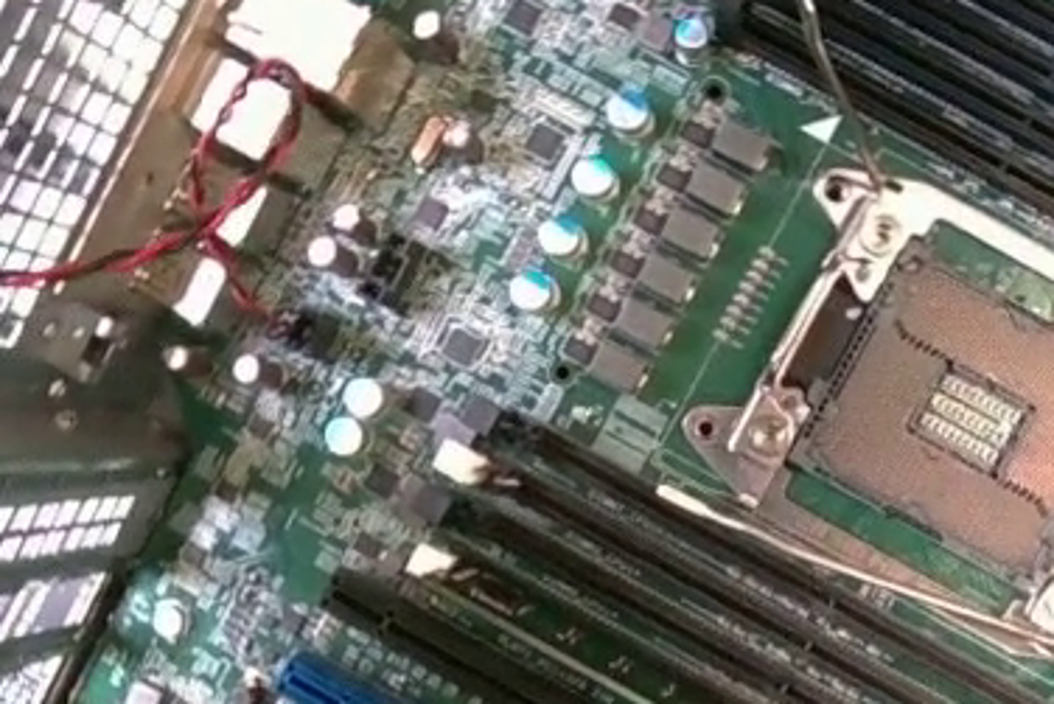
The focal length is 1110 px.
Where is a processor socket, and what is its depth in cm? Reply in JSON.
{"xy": [976, 399], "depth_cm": 22.8}
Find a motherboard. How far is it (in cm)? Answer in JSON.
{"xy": [640, 427], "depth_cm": 23.3}
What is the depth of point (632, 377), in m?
0.225
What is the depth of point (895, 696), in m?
0.229
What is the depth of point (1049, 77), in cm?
22.1
